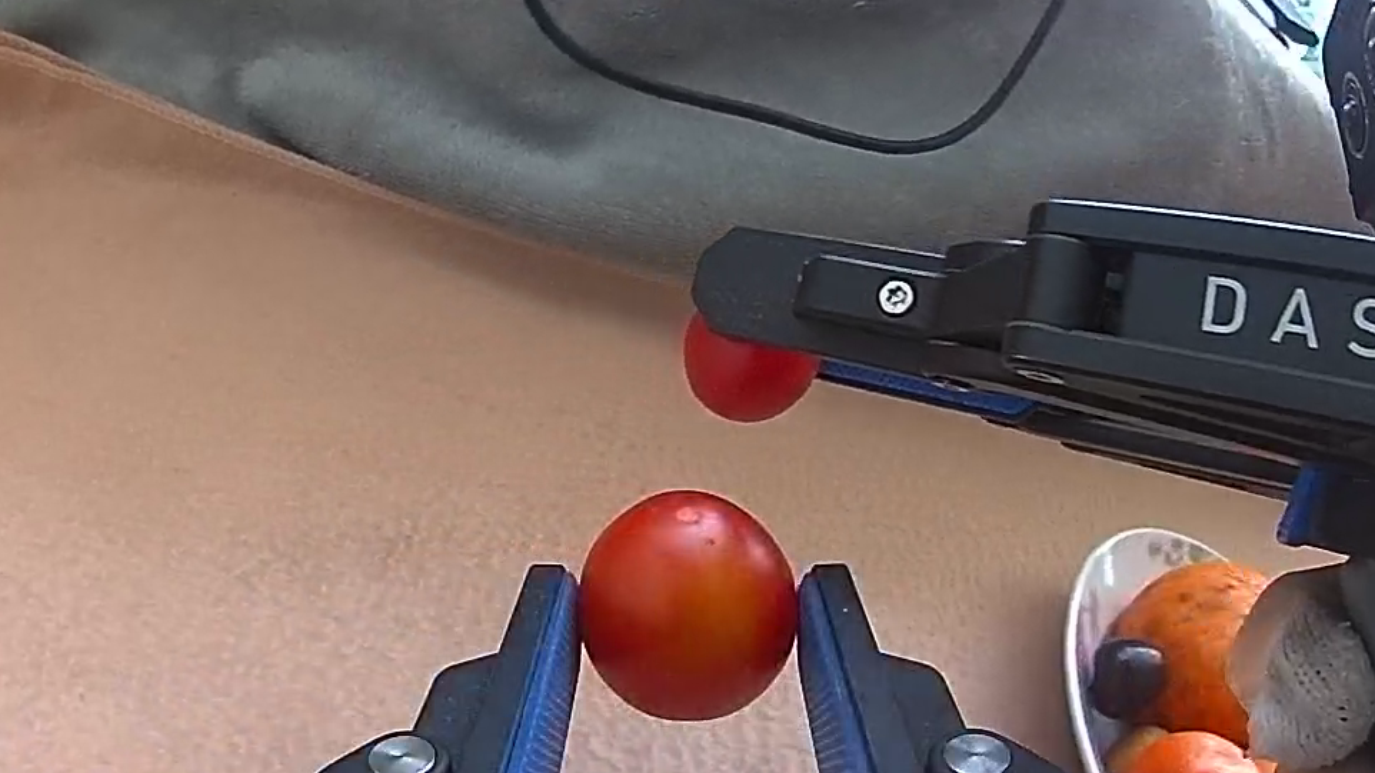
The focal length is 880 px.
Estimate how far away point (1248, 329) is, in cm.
7.1
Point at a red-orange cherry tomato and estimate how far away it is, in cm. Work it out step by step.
Position in the image: (686, 613)
Edge pixels: (579, 606), (796, 606)
Size in pixels = 796 - 579 = 217 px
Real size ≈ 2.9 cm
Depth = focal length × real size / size in pixels = 880 × 2.9 / 217 = 11.8 cm
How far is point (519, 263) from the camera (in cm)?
28.4
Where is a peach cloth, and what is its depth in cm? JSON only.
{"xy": [65, 500], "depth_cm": 15.9}
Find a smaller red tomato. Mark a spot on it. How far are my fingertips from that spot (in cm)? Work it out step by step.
Where the fingertips would meet: at (687, 592), depth ≈ 13.1 cm
Smaller red tomato: at (742, 383), depth ≈ 15.8 cm
Forward = object depth - fingertip depth = 15.8 - 13.1 = 2.7 cm
Right of the fingertips ≈ 1.0 cm
Down from the fingertips ≈ -3.1 cm
Distance = √(forward² + right² + down²) = √(2.7² + 1.0² + (-3.1)²) = 4.2 cm
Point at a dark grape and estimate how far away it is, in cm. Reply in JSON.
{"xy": [1128, 673], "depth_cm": 22.3}
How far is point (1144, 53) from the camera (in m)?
0.252
